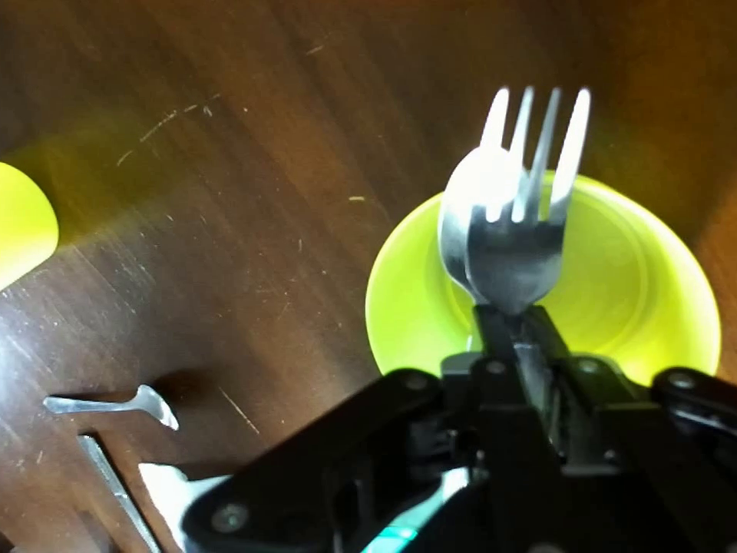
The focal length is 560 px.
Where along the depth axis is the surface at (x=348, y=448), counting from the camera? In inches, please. 4in.
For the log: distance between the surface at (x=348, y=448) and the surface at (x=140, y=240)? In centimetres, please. 24cm.
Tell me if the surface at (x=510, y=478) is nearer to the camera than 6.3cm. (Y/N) N.
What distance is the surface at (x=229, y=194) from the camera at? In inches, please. 10in.
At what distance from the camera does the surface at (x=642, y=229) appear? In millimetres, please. 201mm.
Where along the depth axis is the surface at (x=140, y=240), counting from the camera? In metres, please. 0.30m.
